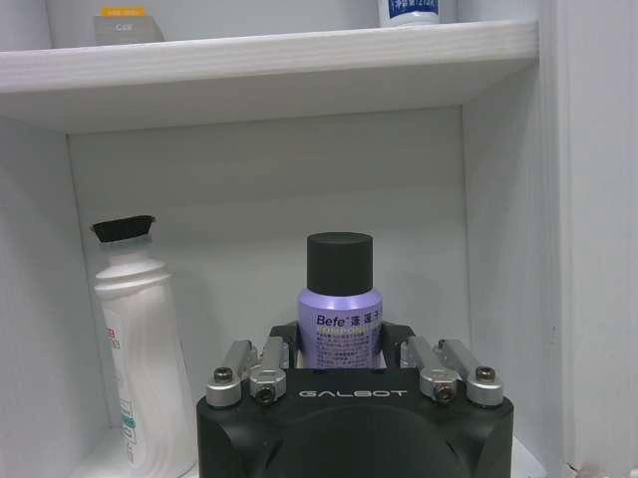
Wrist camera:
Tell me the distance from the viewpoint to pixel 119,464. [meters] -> around 0.234 meters
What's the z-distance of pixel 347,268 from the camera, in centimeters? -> around 19.0 centimeters
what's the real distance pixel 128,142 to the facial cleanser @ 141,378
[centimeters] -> around 15.4 centimeters
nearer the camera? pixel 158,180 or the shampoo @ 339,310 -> the shampoo @ 339,310
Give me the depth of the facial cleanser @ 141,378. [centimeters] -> around 20.7 centimeters
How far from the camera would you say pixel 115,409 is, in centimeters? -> around 27.1 centimeters
